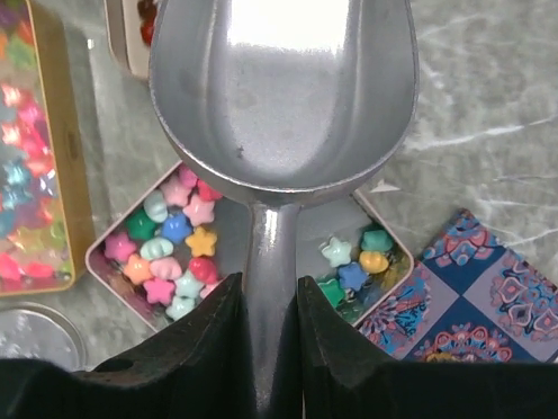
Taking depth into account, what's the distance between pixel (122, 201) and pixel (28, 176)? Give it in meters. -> 0.066 m
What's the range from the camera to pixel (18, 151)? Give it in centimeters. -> 31.8 cm
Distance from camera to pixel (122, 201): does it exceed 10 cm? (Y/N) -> Y
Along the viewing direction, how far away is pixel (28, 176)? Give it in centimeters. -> 32.0 cm
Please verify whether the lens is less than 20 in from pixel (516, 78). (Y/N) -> Y
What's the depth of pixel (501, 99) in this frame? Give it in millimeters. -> 358 mm
